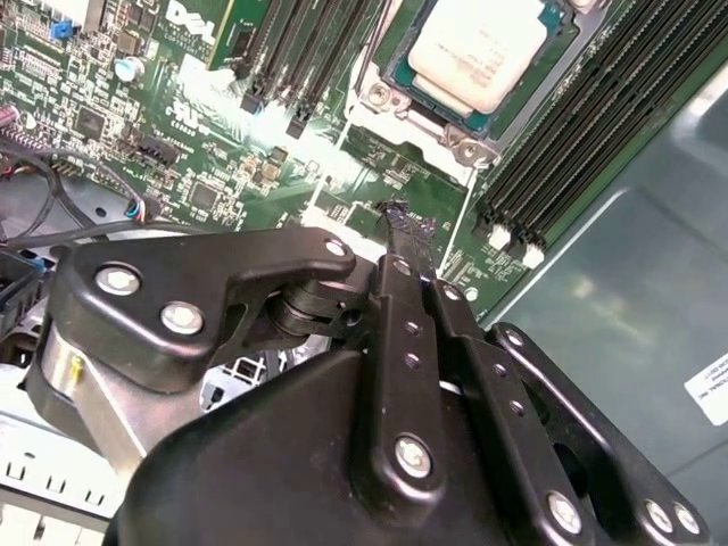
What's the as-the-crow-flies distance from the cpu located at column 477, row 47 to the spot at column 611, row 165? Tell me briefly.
approx 8.4 cm

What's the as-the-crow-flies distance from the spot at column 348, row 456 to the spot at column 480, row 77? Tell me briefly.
approx 16.3 cm

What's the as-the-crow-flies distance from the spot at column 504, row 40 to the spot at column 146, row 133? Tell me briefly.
approx 16.0 cm

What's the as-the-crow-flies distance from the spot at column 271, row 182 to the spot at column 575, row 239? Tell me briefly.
approx 15.0 cm

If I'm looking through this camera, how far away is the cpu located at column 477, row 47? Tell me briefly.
It's about 17.4 cm away.

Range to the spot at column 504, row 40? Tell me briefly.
Somewhere near 17.3 cm.

